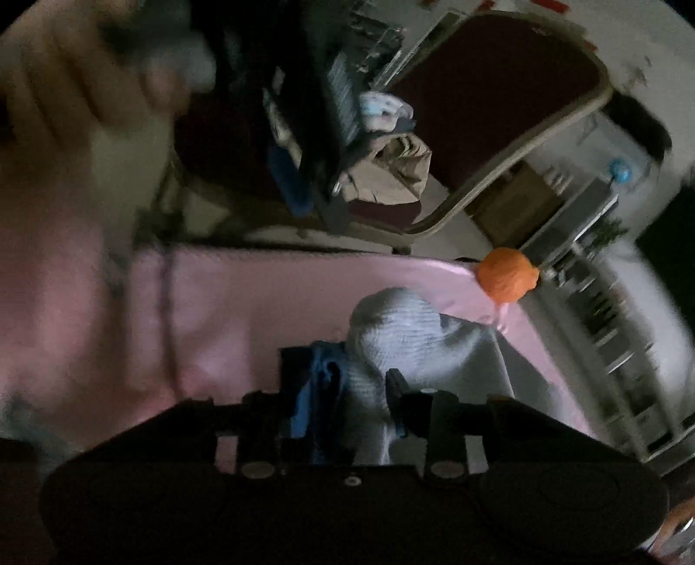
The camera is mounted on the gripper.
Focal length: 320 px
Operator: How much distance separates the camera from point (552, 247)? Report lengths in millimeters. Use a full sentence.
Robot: The z-distance from the camera to point (552, 247) is 1949 millimeters.
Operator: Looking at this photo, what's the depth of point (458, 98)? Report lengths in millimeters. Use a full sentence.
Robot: The range from the camera to point (458, 98) is 498 millimeters.
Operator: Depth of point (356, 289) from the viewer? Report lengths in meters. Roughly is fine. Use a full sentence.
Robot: Along the camera's viewing axis, point (356, 289) is 0.34 meters out.
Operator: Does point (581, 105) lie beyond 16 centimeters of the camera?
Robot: Yes.
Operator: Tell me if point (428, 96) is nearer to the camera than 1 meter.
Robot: Yes.
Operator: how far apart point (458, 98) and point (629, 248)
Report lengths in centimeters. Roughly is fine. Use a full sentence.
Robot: A string stretched from point (458, 98) to point (629, 248) would measure 208 centimeters.
